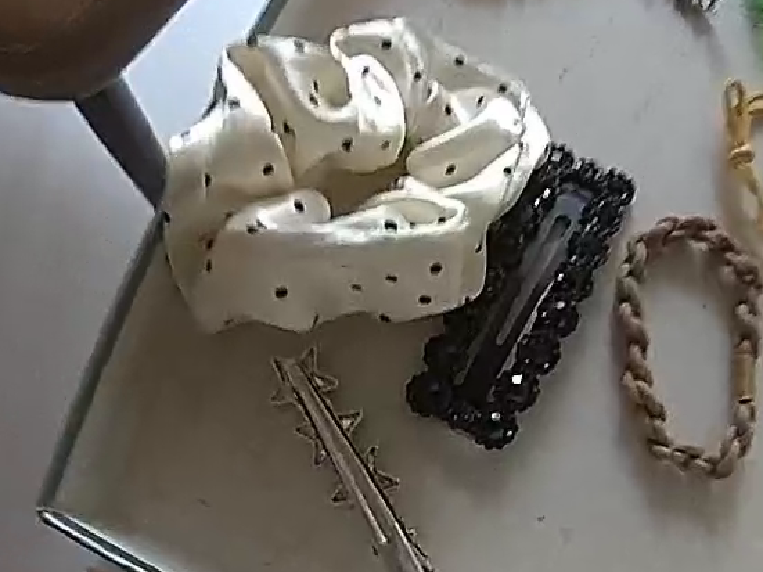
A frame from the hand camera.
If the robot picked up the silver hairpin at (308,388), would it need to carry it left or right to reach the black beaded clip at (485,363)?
right
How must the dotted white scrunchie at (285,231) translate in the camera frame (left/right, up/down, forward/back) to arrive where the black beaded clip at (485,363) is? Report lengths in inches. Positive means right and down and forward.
[+1.6, +1.0, +1.5]
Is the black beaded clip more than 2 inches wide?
no
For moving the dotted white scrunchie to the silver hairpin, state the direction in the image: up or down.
down
